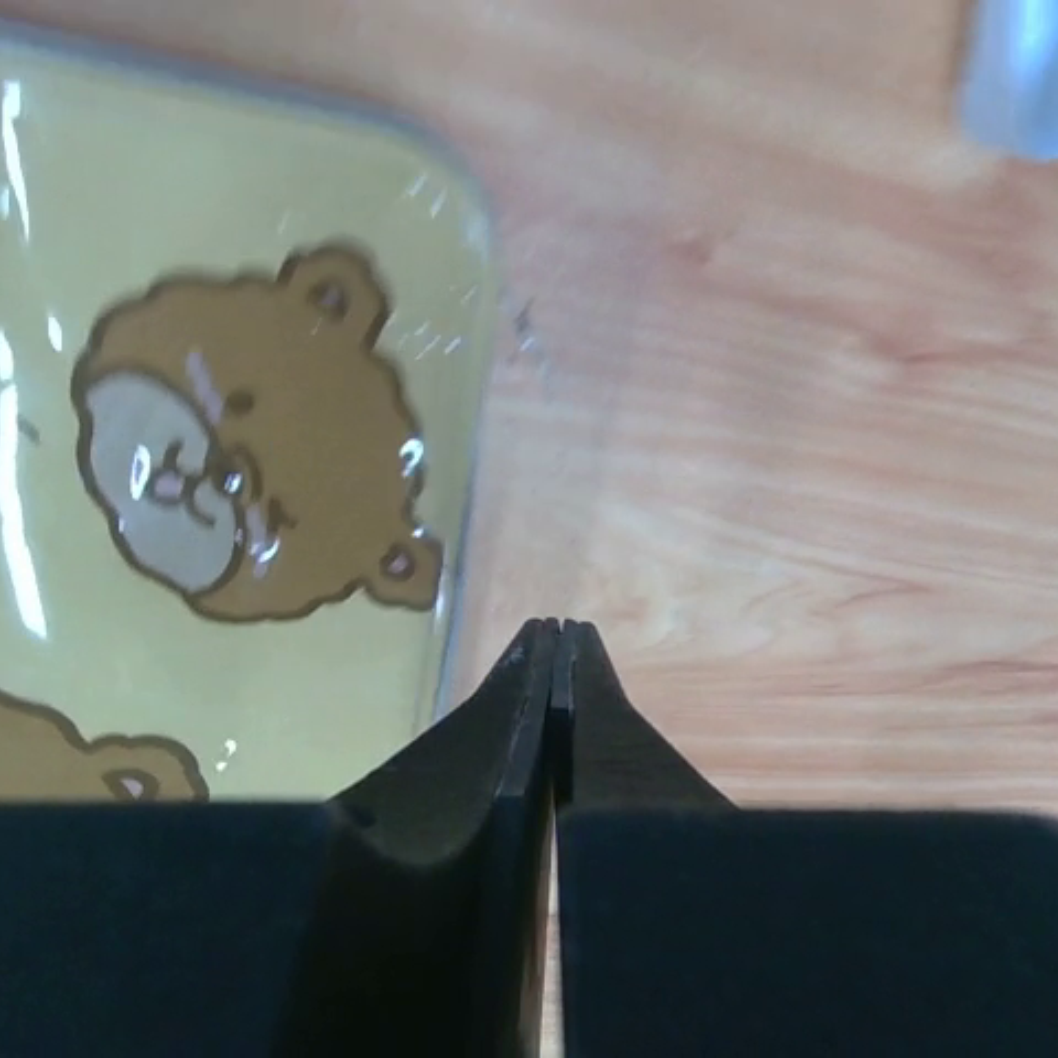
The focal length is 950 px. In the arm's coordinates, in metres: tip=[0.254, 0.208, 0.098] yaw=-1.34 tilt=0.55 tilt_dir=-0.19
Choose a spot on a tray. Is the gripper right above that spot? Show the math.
Tray: at (84, 314)
Where the gripper would land: (492, 486)
Error right in the picture ~ -0.064 m
Error up in the picture ~ 0.052 m
Picture right, in the arm's axes = (cos(yaw), sin(yaw)) = (cos(-1.34), sin(-1.34)) = (0.229, -0.973)
Picture up, in the arm's axes = (-sin(yaw), cos(yaw)) = (0.973, 0.229)
Move = error right * picture right + error up * picture up = -0.064 * (0.229, -0.973) + 0.052 * (0.973, 0.229) = (0.036, 0.074) m
Goal = tip + move = (0.254, 0.208) + (0.036, 0.074) = (0.290, 0.282) m
Distance to move = sqrt(0.036**2 + 0.074**2) = 0.082 m
Lined up (within 0.02 m)? 0.082 >= 0.02, so no
